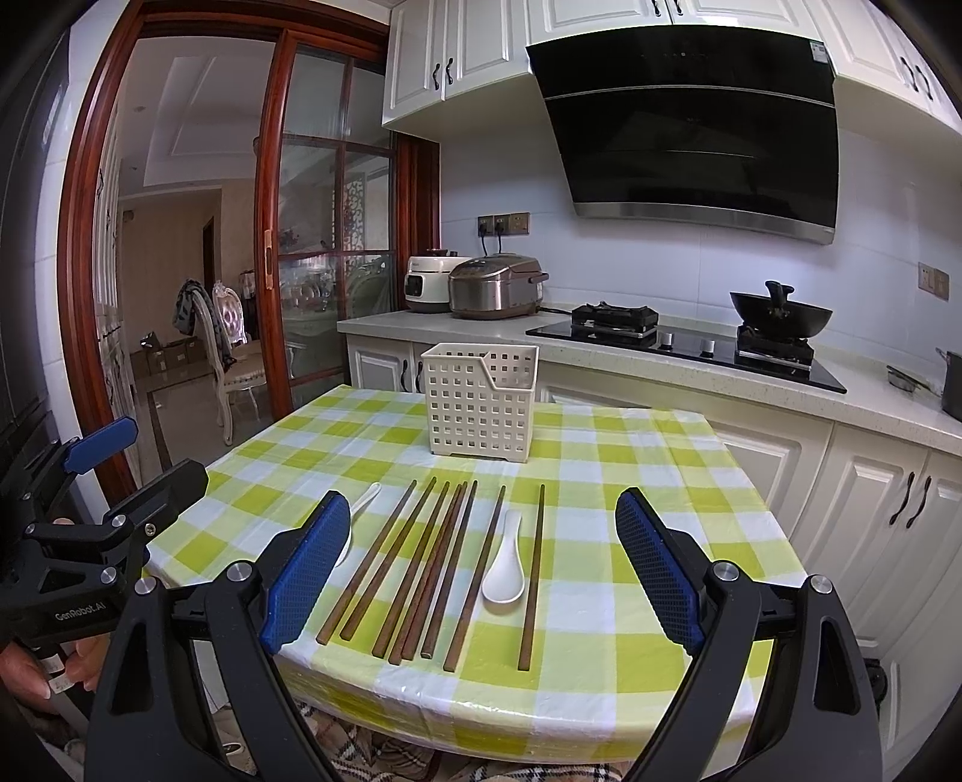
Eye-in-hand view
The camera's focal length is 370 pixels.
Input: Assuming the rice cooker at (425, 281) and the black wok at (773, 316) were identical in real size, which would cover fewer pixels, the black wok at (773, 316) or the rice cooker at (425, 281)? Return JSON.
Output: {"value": "the rice cooker"}
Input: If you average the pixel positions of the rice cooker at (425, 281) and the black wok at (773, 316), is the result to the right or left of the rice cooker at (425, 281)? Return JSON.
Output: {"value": "right"}
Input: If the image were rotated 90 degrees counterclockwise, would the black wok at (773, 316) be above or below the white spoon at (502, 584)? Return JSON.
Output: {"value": "above"}
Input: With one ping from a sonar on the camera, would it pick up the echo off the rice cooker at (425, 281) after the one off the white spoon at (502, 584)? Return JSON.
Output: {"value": "yes"}
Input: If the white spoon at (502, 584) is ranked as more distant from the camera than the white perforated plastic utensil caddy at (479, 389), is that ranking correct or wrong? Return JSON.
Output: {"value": "wrong"}
